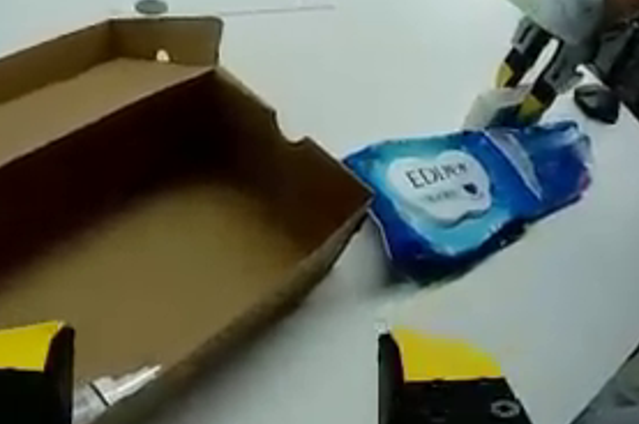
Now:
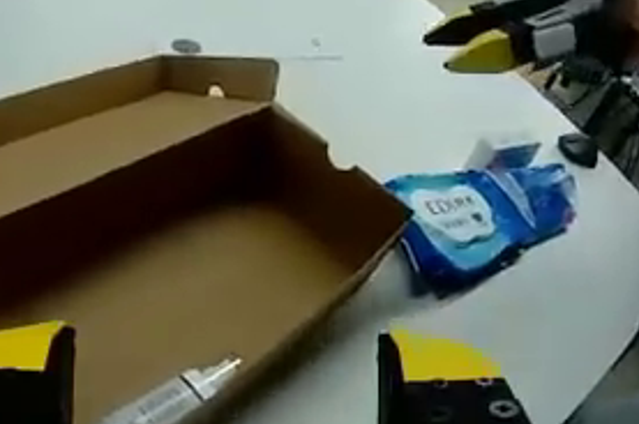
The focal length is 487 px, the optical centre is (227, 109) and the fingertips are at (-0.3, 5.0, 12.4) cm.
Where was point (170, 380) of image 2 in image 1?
[113, 369]
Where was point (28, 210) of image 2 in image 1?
out of view
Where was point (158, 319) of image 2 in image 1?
[95, 309]
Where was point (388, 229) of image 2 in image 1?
[348, 209]
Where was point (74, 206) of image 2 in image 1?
[3, 190]
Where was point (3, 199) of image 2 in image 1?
out of view
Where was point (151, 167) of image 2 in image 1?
[80, 142]
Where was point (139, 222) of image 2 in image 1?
[76, 204]
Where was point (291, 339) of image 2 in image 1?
[239, 326]
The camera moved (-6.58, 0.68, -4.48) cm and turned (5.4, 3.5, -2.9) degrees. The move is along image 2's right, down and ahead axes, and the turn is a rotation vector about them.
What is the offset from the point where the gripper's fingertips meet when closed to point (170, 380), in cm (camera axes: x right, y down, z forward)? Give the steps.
Match in image 1: (113, 369)
Lens distortion: too large to triangulate
Depth by eye ≈ 28.4 cm
Right of the camera ≈ -3.8 cm
Down from the camera ≈ 17.9 cm
From the fingertips = (right, down, depth) - fingertips = (-3.8, 17.9, 28.4) - (-0.3, 5.0, 12.4) = (-3.5, 12.9, 16.0) cm
Would the fingertips close on that exact spot? no
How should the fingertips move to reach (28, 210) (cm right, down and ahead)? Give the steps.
Match in image 1: out of view, so can't triangulate
Depth by eye ≈ 27.4 cm
Right of the camera ≈ -12.1 cm
Down from the camera ≈ 6.2 cm
From the fingertips = (right, down, depth) - fingertips = (-12.1, 6.2, 27.4) - (-0.3, 5.0, 12.4) = (-11.8, 1.2, 15.0) cm
Would the fingertips close on that exact spot? no
